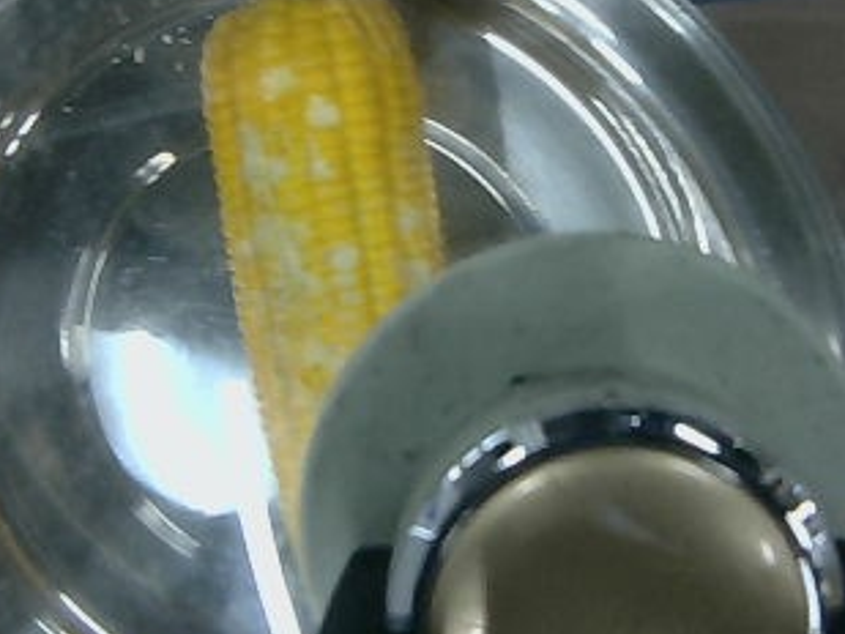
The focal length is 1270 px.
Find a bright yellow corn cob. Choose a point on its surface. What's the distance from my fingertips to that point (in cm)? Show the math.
Where the fingertips would meet: pixel (596, 610), depth ≈ 16.0 cm
Bright yellow corn cob: pixel (313, 91), depth ≈ 27.9 cm
Forward = object depth - fingertip depth = 27.9 - 16.0 = 11.9 cm
Right of the fingertips ≈ -5.4 cm
Down from the fingertips ≈ -7.1 cm
Total distance = sqrt(forward^2 + right^2 + down^2) = sqrt(11.9^2 + (-5.4)^2 + (-7.1)^2) = 14.9 cm
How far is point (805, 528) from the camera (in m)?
0.13
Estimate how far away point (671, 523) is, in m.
0.13
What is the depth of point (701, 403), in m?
0.13
